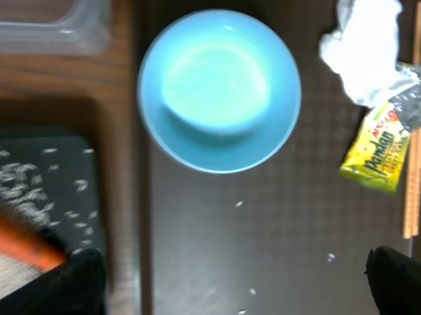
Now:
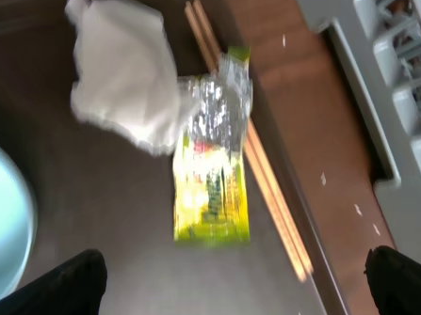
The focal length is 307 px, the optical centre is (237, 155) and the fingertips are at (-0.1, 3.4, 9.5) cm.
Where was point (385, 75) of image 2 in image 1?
out of view
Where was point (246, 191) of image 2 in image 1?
[403, 158]
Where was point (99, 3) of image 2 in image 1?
out of view
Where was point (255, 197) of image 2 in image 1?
[405, 165]
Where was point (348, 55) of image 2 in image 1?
out of view
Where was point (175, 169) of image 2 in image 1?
[365, 121]
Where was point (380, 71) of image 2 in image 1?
out of view
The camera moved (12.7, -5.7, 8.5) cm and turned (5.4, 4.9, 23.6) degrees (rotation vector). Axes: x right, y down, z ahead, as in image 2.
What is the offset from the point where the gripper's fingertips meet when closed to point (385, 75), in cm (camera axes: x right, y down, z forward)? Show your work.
In image 1: out of view, so can't triangulate
Estimated depth ≈ 22.9 cm
Right of the camera = (x - centre x) * depth / focal length = (385 - 237) * 22.9 / 307 = 11.0 cm
Down from the camera = (y - centre y) * depth / focal length = (75 - 155) * 22.9 / 307 = -6.0 cm
From the fingertips = (right, down, depth) - fingertips = (11.0, -6.0, 22.9) - (-0.1, 3.4, 9.5) = (11.1, -9.4, 13.4) cm
Between the fingers? no
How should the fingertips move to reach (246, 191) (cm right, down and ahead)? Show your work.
In image 1: (403, 158)
Lens distortion: small
With the camera's turn undone = (403, 158) rotated by (-5.4, -4.9, -23.6) degrees = (364, 127)
Disparity in x = 364 - 246 = 118 px
Pixels from centre = 364 - 237 = 127 px
Depth = (focal length * move right - pixels from centre * move ahead) / disparity = (307 * 12.7 - 127 * 8.5) / 118 = (3898.9 - 1079.5) / 118 = 2819.4 / 118 = 23.9 cm
Right of the camera = (x - centre x) * depth / focal length = (246 - 237) * 23.9 / 307 = 0.7 cm
Down from the camera = (y - centre y) * depth / focal length = (191 - 155) * 23.9 / 307 = 2.8 cm
From the fingertips = (right, down, depth) - fingertips = (0.7, 2.8, 23.9) - (-0.1, 3.4, 9.5) = (0.8, -0.6, 14.4) cm
Between the fingers? no
